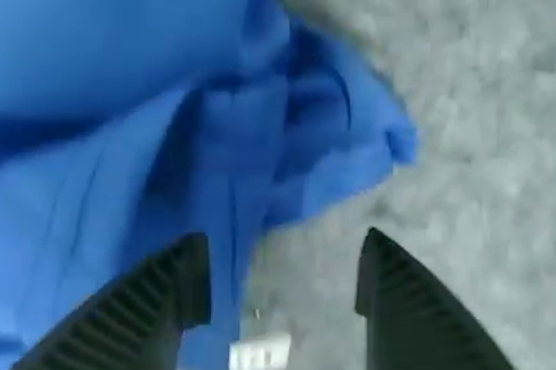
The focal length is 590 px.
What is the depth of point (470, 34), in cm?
17.4
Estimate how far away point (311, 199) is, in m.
0.18
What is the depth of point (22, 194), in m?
0.18
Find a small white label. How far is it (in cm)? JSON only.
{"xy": [254, 357], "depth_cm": 19.6}
